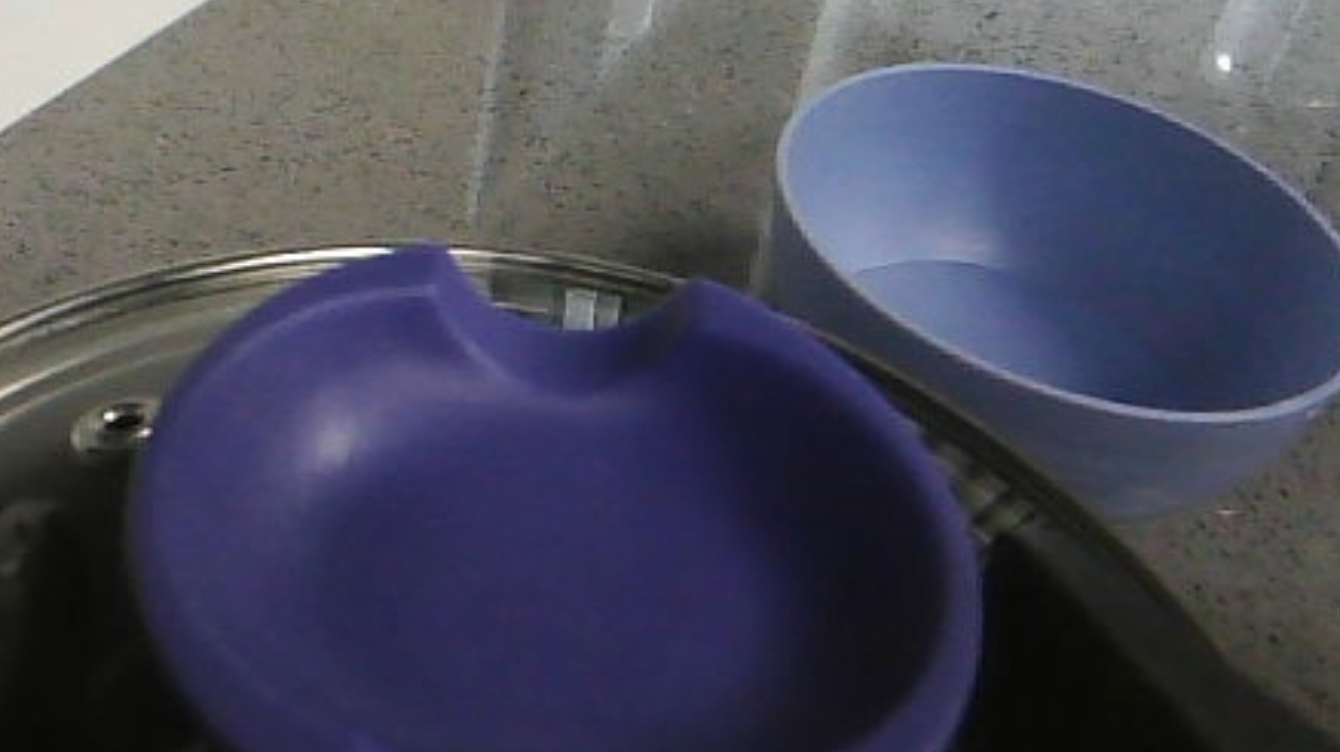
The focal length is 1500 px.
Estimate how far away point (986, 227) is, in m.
0.46
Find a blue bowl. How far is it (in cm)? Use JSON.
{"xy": [1023, 236], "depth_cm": 46.0}
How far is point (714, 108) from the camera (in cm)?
54.3
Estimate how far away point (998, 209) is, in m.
0.46
